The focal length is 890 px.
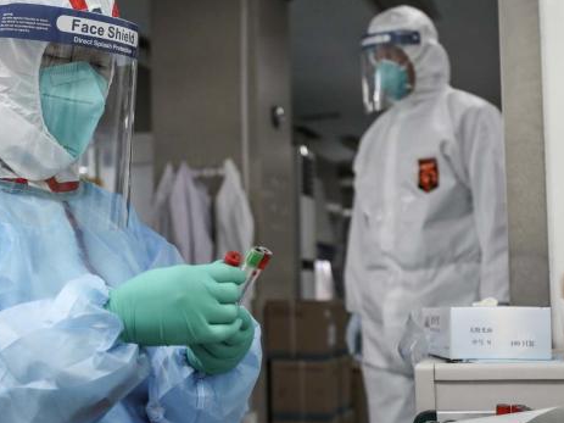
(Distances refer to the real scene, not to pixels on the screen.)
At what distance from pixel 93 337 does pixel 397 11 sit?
2661 mm

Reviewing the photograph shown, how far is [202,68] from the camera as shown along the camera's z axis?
5.26 m

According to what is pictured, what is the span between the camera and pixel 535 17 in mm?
1854

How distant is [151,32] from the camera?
17.9 ft

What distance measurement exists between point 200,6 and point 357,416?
264cm

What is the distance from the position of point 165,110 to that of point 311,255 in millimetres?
4596

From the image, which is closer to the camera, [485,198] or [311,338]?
[485,198]

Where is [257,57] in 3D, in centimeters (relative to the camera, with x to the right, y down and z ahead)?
(-15, -90, 530)

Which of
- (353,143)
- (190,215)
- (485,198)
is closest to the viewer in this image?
(485,198)

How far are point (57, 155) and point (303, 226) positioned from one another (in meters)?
7.30

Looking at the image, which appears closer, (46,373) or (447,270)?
(46,373)

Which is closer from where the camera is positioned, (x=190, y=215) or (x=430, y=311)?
(x=430, y=311)

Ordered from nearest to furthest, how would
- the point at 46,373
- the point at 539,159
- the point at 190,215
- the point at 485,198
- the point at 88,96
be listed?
1. the point at 46,373
2. the point at 88,96
3. the point at 539,159
4. the point at 485,198
5. the point at 190,215

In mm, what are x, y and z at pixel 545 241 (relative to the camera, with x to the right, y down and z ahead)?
(526, 62, 1808)

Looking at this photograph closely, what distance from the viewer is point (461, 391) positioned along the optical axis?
1.26 m

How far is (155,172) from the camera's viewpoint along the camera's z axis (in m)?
5.23

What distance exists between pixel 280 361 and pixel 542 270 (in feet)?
10.5

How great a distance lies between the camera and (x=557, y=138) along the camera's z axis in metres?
1.71

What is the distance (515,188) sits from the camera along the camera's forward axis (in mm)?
1825

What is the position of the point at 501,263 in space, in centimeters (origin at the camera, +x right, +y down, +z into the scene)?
(70, 17, 289)

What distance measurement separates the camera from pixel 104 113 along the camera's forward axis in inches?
60.0

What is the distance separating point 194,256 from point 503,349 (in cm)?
351

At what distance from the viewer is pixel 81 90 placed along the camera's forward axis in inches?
58.2
